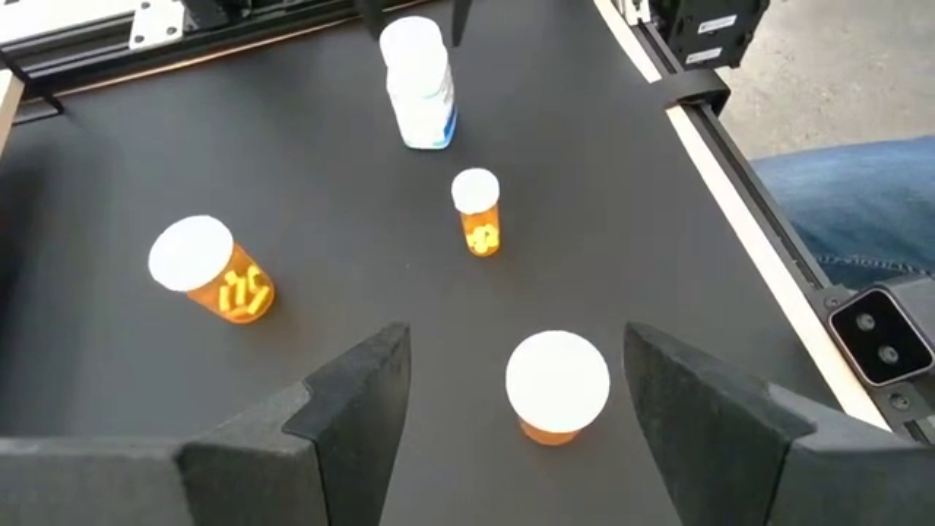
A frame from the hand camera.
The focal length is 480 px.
Input: Set the gripper width for the white cap near (x=557, y=367): how wide is it?
Output: 4 cm
Input: which of the white bottle and the white cap near (x=557, y=367) does the camera see from farther away
Output: the white bottle
